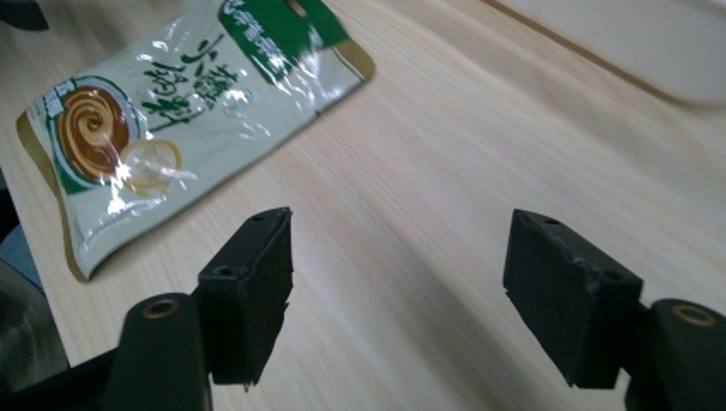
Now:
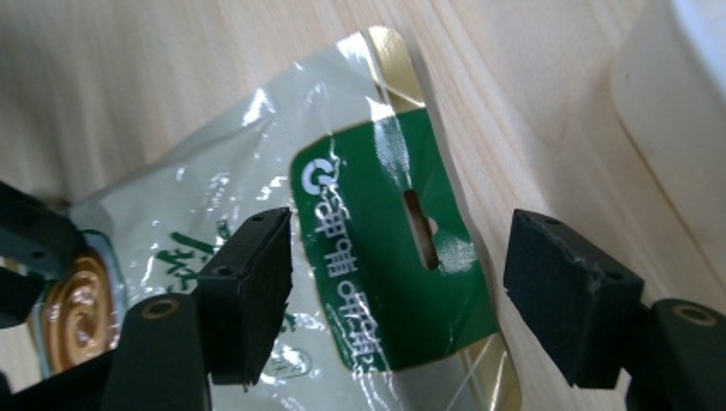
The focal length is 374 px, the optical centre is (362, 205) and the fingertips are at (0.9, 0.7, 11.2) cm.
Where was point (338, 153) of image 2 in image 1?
out of view
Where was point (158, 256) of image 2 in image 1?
[145, 73]
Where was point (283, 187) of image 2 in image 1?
[214, 21]
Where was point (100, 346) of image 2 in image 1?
[109, 128]
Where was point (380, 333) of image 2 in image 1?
[284, 52]
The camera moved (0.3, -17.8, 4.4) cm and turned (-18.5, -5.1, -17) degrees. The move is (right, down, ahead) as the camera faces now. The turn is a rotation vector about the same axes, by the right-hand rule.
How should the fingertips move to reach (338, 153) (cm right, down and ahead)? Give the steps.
Match in image 1: out of view, so can't triangulate
Depth ≈ 11.7 cm
Right of the camera = (x − centre x) × depth ÷ focal length = (338 − 362) × 11.7 ÷ 374 = -0.8 cm
Down from the camera = (y − centre y) × depth ÷ focal length = (153 − 205) × 11.7 ÷ 374 = -1.6 cm
Offset = (right, down, depth) − fingertips = (-0.8, -1.6, 11.7) − (0.9, 0.7, 11.2) = (-1.7, -2.3, 0.5) cm
Is that point where the fingertips would close? no
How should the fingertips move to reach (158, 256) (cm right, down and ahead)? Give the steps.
Match in image 1: (145, 73)
Lens distortion: small
With the camera's turn undone = (145, 73) rotated by (18.5, 5.1, 17) degrees = (220, -143)
Parallax in y = -143 − 256 = -399 px
Pixels from centre = -143 − 205 = -348 px
Depth = (focal length × move down − pixels from centre × move ahead) ÷ parallax = (374 × (-17.8) − (-348) × 4.4) ÷ (-399) = (-6657.2 − (-1531.2)) ÷ (-399) = -5126 ÷ (-399) = 12.8 cm
Right of the camera = (x − centre x) × depth ÷ focal length = (158 − 362) × 12.8 ÷ 374 = -7.0 cm
Down from the camera = (y − centre y) × depth ÷ focal length = (256 − 205) × 12.8 ÷ 374 = 1.7 cm
Offset = (right, down, depth) − fingertips = (-7.0, 1.7, 12.8) − (0.9, 0.7, 11.2) = (-7.9, 1.0, 1.6) cm
Is that point where the fingertips would close? no
